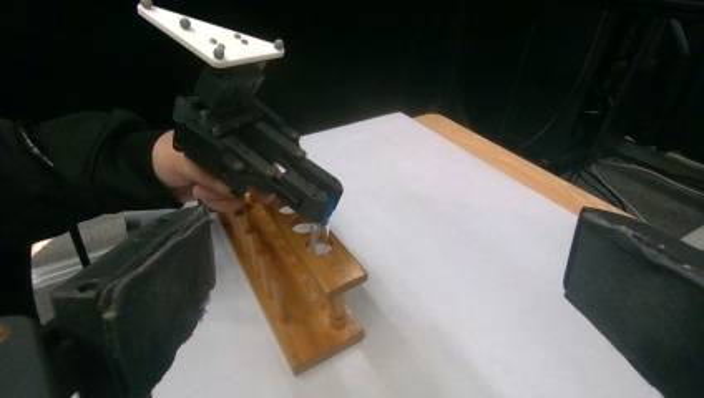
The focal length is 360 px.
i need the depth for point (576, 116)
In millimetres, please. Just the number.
1506

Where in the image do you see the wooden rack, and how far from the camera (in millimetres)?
(299, 292), 343mm

